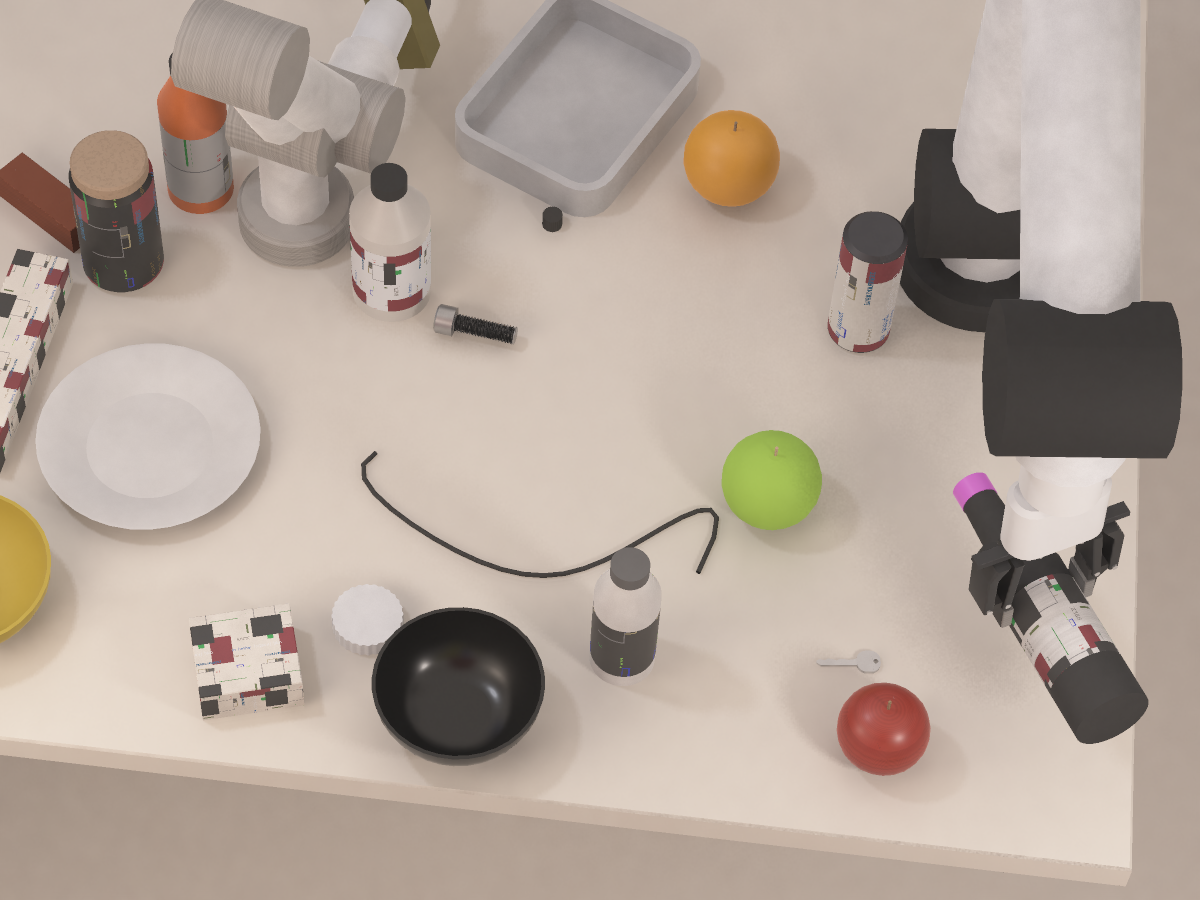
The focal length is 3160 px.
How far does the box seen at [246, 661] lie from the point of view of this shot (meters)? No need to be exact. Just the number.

2.4

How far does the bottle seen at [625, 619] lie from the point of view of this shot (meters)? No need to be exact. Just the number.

2.4

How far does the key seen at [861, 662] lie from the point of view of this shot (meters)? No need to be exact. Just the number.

2.5

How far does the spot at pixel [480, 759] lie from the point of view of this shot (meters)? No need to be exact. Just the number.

2.4

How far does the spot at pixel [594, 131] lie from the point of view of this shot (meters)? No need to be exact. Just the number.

2.8

